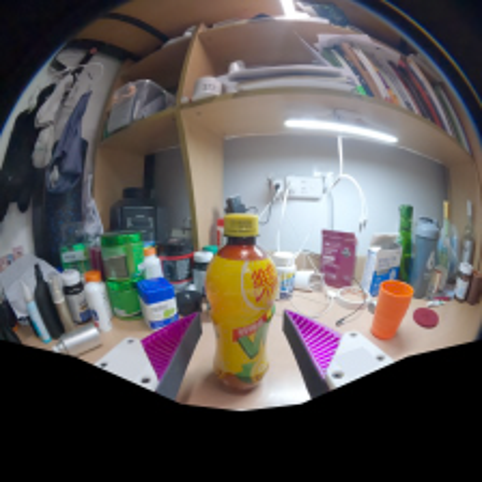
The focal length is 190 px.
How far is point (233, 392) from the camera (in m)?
0.171
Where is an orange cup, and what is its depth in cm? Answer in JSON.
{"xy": [394, 298], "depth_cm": 21.2}
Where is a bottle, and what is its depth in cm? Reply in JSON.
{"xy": [242, 282], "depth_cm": 14.0}
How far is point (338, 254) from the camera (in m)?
0.464
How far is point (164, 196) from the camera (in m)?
0.761
